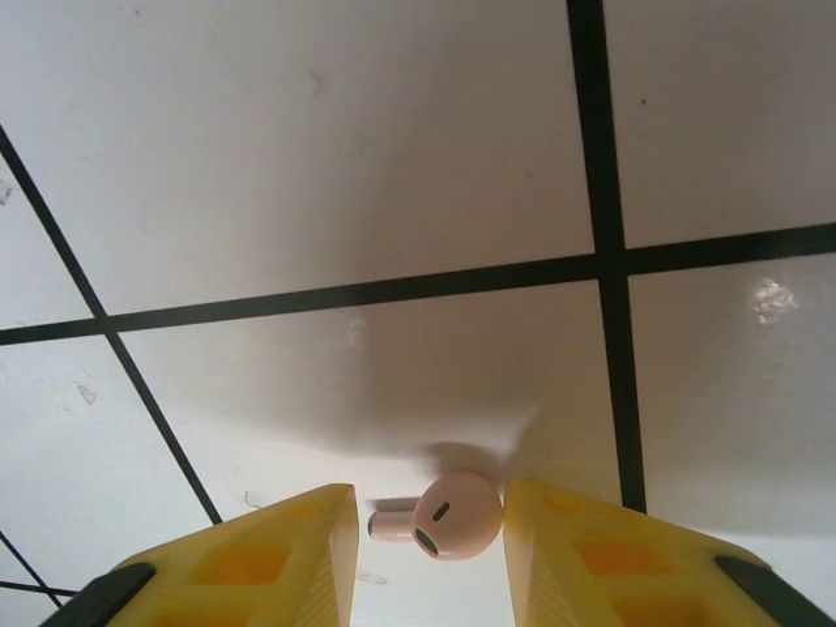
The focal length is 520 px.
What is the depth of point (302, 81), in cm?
7.2
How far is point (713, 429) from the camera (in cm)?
8.0
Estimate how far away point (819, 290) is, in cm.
6.6
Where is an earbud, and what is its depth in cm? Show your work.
Position in the image: (453, 523)
Edge pixels: (423, 494), (458, 560)
Size in pixels = √((458 − 423)² + (560 − 494)²) = 75 px
Real size ≈ 1.3 cm
Distance from the camera = focal length × real size ÷ size in pixels = 520 × 1.3 ÷ 75 = 9.0 cm
